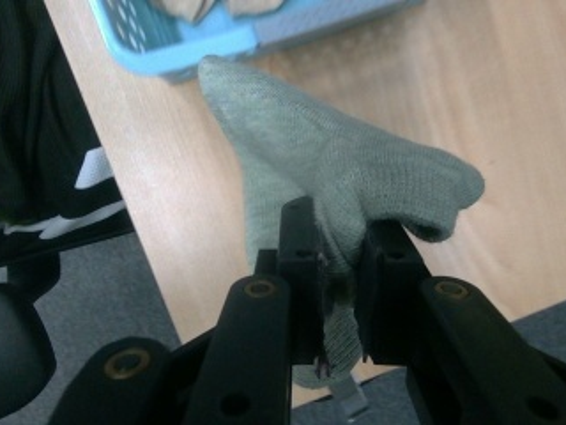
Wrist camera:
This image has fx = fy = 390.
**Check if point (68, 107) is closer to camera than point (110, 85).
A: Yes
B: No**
B

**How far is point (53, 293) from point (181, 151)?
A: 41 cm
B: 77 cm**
B

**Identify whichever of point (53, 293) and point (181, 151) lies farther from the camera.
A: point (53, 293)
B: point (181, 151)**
A

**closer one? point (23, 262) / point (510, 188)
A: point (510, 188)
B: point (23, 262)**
A

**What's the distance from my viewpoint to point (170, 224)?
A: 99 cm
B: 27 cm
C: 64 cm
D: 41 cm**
B

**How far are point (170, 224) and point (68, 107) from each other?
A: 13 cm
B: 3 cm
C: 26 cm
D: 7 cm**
A

